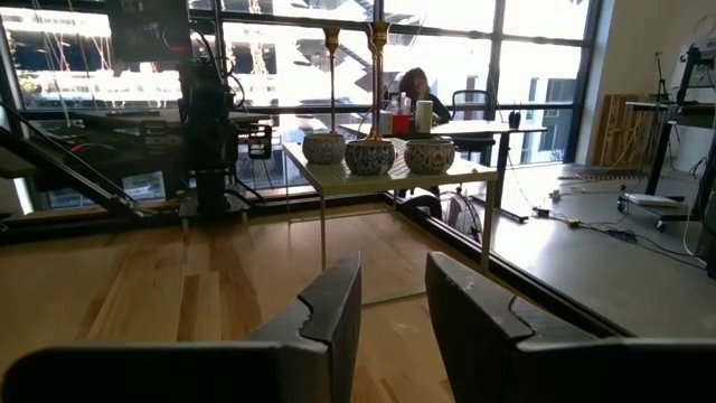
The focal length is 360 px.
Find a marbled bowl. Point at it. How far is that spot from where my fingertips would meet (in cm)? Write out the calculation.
Where the fingertips would meet: at (400, 263), depth: about 10.9 cm
Marbled bowl: at (429, 155), depth: about 42.7 cm
Ahead = object depth - fingertip depth = 42.7 - 10.9 = 31.8 cm
Right of the fingertips: about 6.5 cm
Down from the fingertips: about -7.4 cm
Distance = sqrt(ahead^2 + right^2 + down^2) = sqrt(31.8^2 + 6.5^2 + (-7.4)^2) = 33.3 cm
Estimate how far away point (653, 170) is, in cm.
331.6
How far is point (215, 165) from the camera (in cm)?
67.8
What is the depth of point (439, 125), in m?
2.97
